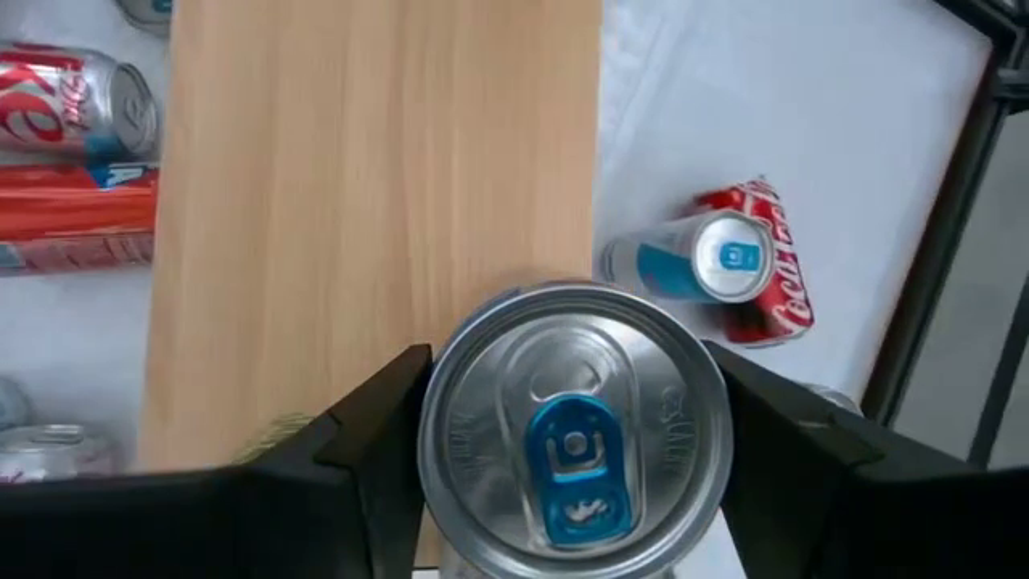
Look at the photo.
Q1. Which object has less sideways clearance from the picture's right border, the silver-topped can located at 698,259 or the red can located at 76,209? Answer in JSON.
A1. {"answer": "the silver-topped can"}

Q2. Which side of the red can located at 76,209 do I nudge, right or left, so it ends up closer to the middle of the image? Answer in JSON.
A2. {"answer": "left"}

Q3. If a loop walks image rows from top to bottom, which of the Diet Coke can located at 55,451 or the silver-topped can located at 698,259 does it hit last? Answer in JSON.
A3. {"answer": "the Diet Coke can"}

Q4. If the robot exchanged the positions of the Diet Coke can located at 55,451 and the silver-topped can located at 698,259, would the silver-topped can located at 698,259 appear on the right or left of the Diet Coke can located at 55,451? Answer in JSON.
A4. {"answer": "left"}

